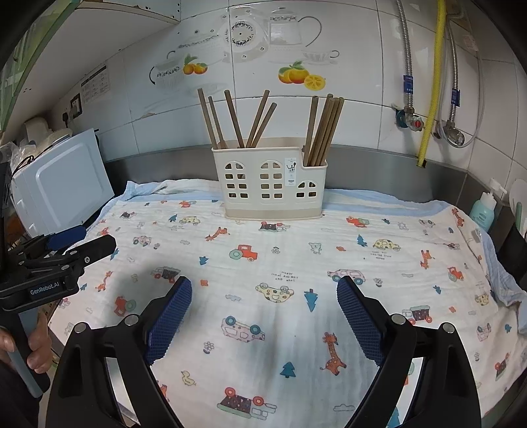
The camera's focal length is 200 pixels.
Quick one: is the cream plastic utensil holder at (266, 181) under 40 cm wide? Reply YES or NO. YES
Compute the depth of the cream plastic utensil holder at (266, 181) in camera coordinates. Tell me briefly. Somewhere near 34.1 cm.
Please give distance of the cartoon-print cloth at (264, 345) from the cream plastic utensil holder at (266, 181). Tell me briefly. 25.2 cm or so.
